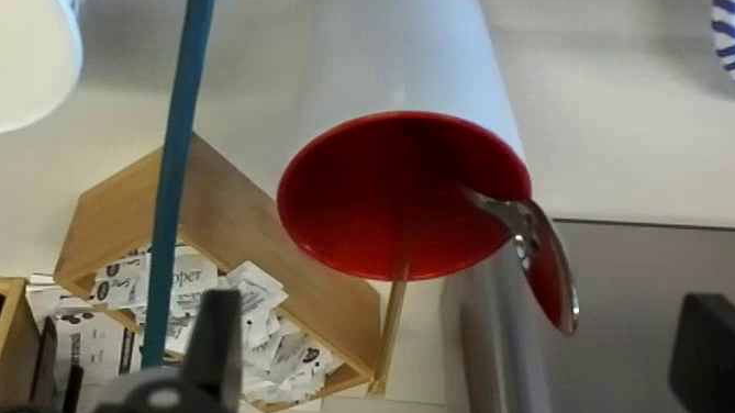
Prompt: The spot at pixel column 253, row 272 — depth? Use inches. Reply in plain English.
Response: 15.7 inches.

Prompt: Which is farther from the spot the photo was taken from, the metal spoon or the spot at pixel column 211, row 341? Reply in plain English.
Response: The metal spoon, by depth.

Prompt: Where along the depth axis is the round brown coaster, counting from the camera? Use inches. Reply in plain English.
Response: I don't see a round brown coaster.

Prompt: Say which is nearer to the lens: the spot at pixel column 647, row 346 or the spot at pixel column 63, row 321. Reply in plain English.
Response: The spot at pixel column 647, row 346, by the look of it.

